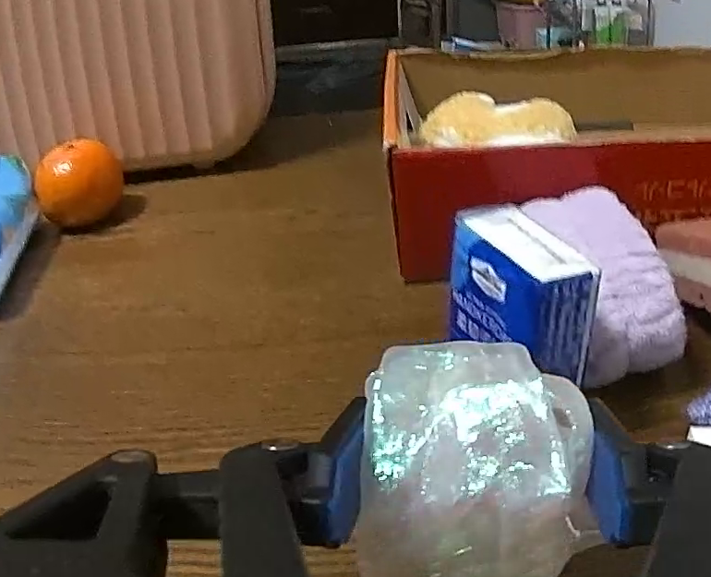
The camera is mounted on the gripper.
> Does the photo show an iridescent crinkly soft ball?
Yes.
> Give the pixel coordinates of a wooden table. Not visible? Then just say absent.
<225, 312>
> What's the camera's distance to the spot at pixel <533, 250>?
The depth is 20.6 centimetres.
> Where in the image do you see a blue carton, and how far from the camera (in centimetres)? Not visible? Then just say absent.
<515, 294>, 20.2 centimetres
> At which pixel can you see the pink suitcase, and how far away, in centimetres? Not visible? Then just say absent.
<85, 18>, 43.6 centimetres
